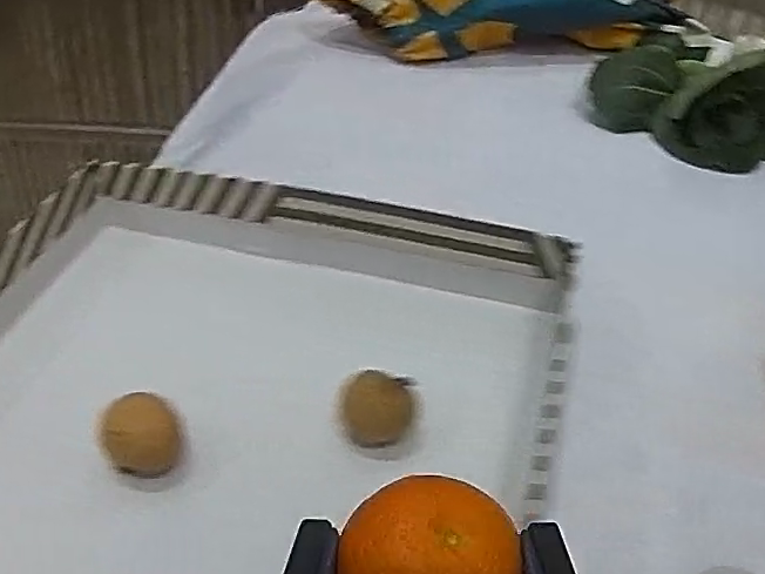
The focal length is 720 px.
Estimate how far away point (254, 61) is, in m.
0.498
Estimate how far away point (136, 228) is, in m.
0.319
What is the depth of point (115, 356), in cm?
26.4
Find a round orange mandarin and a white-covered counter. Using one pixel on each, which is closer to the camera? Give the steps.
Round orange mandarin: at (430, 572), depth ≈ 10.4 cm
White-covered counter: at (729, 267), depth ≈ 33.7 cm
Comparison: 10.4 < 33.7
Closer: round orange mandarin
